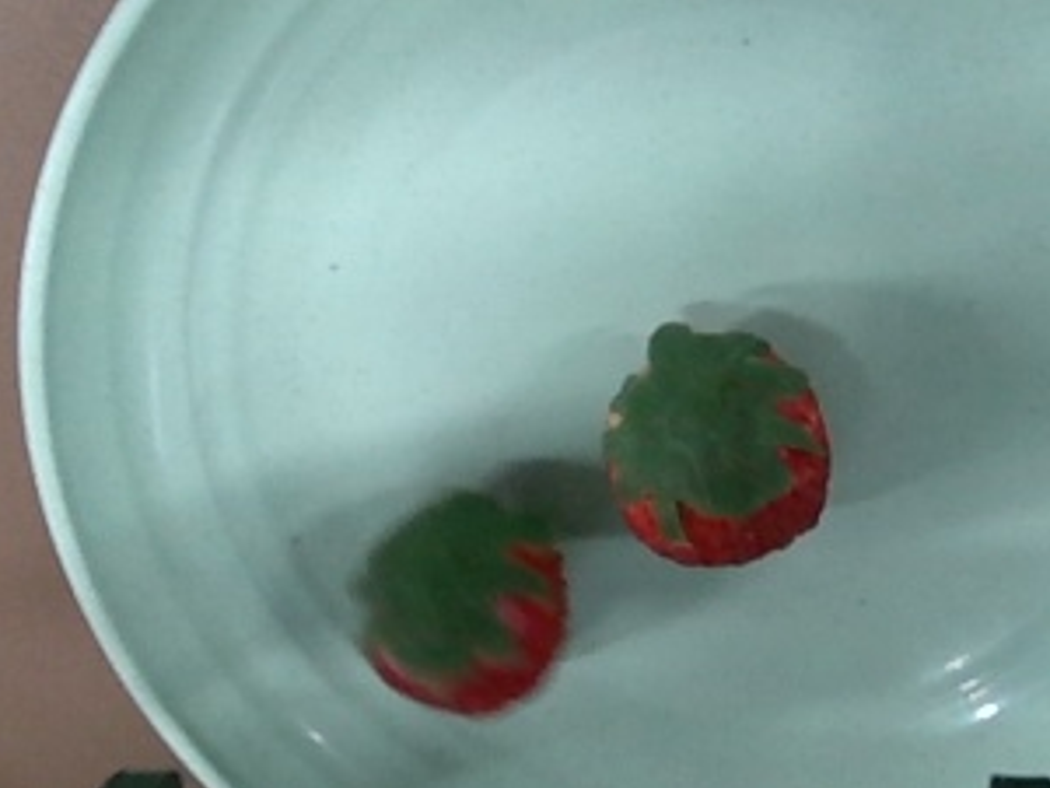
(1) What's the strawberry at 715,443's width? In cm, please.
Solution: 2.9 cm
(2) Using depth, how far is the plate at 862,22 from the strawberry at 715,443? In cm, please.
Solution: 5.8 cm
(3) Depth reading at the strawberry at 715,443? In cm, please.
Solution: 17.3 cm
